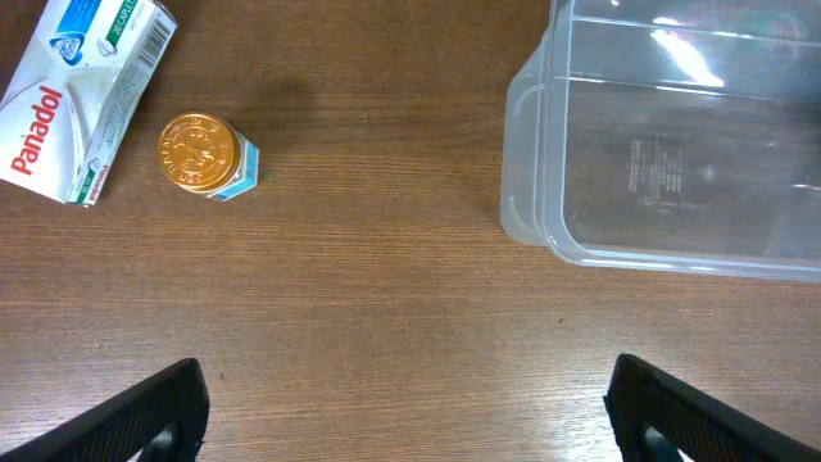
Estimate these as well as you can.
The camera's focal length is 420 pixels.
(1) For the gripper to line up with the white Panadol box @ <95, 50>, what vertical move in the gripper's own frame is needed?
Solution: up 6.2 cm
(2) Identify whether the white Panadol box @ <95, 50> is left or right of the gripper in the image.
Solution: left
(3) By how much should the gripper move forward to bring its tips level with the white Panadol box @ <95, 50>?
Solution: roughly 17.3 cm
